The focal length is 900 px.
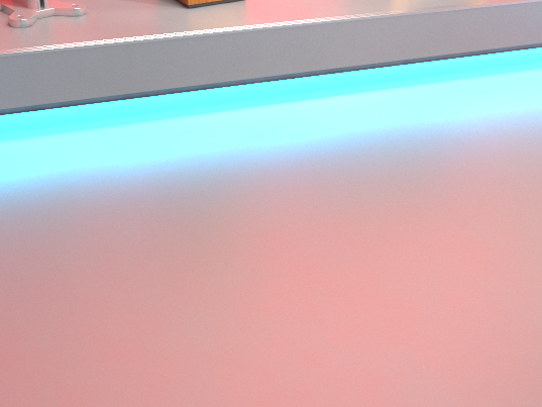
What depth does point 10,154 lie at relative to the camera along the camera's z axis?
2.37m

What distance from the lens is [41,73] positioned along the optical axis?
7.77 feet

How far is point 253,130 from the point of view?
2.52m

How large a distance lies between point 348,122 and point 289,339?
3.33 feet

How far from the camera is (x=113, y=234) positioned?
2.03 metres

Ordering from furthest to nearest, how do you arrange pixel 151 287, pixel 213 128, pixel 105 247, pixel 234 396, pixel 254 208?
pixel 213 128
pixel 254 208
pixel 105 247
pixel 151 287
pixel 234 396

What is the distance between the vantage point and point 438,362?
1.66 metres

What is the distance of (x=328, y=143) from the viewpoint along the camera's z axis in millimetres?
2456

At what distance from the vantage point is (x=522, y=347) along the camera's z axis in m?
1.70

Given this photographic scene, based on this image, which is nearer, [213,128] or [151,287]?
[151,287]

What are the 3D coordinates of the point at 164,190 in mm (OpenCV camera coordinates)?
(-262, -33, 2214)

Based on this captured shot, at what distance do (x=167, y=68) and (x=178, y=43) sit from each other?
75 millimetres

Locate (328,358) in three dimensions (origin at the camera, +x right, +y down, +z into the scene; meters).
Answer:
(0.11, 0.29, 1.67)

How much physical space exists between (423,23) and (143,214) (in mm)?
1133

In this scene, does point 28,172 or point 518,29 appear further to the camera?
point 518,29

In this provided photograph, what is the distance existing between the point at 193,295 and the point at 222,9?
113 centimetres

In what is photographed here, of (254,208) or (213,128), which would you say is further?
(213,128)

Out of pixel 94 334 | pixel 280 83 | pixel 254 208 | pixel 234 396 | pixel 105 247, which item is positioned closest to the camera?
pixel 234 396

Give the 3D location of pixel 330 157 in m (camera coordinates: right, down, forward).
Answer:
(0.16, -0.12, 2.39)

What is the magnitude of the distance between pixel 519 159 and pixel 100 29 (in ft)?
3.95

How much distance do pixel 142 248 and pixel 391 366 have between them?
0.64m

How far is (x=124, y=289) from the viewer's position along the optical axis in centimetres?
185

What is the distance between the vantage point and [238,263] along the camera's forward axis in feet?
6.36
